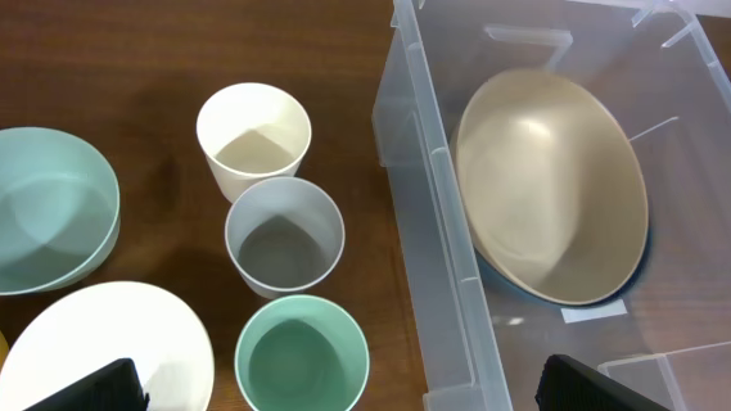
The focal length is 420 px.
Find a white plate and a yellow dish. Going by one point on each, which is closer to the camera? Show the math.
White plate: pixel (120, 320), depth ~ 28.6 cm
Yellow dish: pixel (547, 168), depth ~ 41.0 cm
Depths: 28.6 < 41.0
Closer to the camera: white plate
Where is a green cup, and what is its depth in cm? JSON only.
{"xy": [302, 357], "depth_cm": 31.7}
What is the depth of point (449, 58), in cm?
37.5
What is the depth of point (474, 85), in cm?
40.7
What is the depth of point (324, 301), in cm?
25.6
